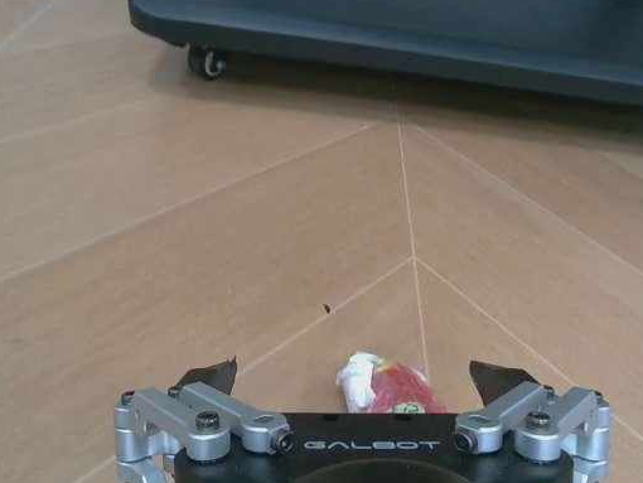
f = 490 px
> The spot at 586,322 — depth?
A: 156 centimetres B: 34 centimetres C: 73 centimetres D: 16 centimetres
B
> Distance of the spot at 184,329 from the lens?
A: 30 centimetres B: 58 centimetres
A
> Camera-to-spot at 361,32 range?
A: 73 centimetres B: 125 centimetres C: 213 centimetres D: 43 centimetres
D
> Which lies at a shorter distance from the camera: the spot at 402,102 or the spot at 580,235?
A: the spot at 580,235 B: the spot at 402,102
A
